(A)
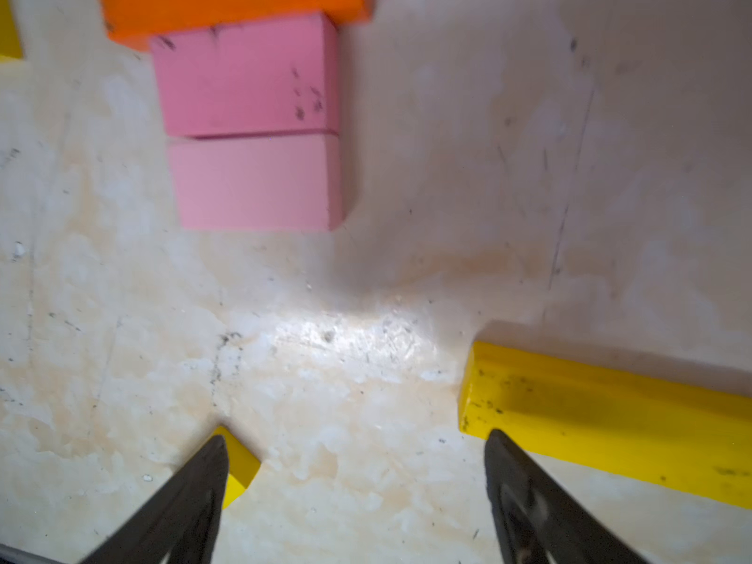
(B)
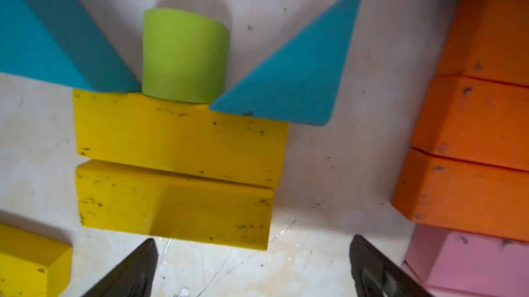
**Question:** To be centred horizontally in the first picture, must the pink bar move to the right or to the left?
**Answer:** Right

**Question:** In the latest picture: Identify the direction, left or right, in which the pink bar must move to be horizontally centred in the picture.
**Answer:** Left

